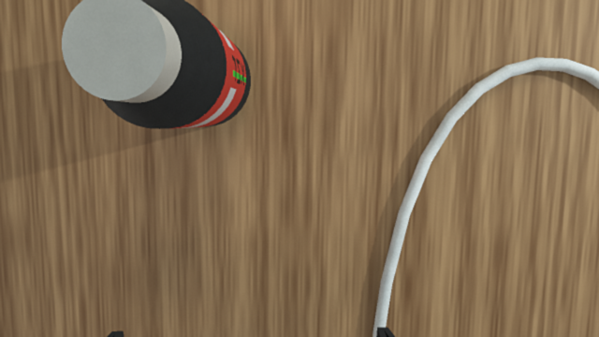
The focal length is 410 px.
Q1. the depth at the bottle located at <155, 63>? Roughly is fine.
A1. About 5 inches

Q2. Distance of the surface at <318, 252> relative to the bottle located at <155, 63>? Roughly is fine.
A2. About 5 inches

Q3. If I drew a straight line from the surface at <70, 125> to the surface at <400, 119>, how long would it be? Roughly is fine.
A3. About 7 inches

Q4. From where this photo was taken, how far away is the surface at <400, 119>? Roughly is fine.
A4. About 8 inches

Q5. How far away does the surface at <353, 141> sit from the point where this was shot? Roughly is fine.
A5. About 8 inches

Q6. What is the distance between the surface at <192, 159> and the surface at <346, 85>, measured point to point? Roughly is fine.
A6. About 3 inches

